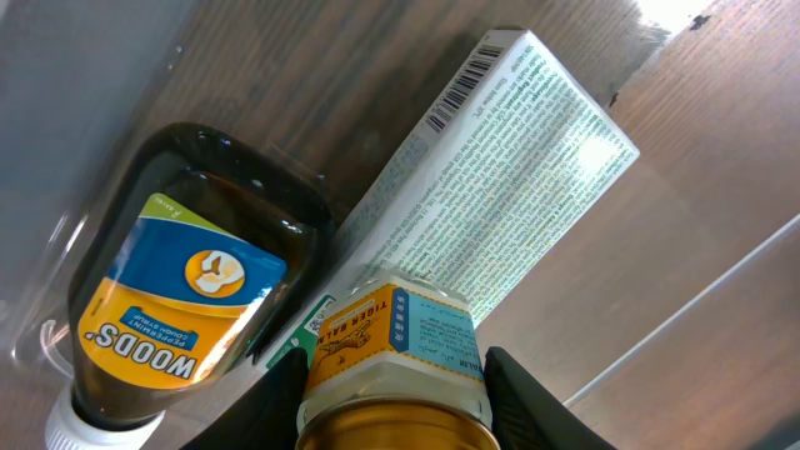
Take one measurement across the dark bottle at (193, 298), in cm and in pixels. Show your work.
Physical size ~ 4.9 cm
Endpoints: (92, 244), (261, 335)
Size in the image = sqrt((261 - 92)**2 + (335 - 244)**2) = 192 px
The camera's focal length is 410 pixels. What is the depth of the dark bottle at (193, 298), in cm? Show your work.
Distance from the camera = focal length * physical size / size in the image = 410 * 4.9 / 192 = 10.5 cm
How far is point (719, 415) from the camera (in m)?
0.24
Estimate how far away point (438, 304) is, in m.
0.10
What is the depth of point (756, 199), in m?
0.17
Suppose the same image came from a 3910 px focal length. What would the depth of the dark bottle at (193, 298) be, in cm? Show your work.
Distance from the camera = focal length * physical size / size in the image = 3910 * 4.9 / 192 = 99.8 cm
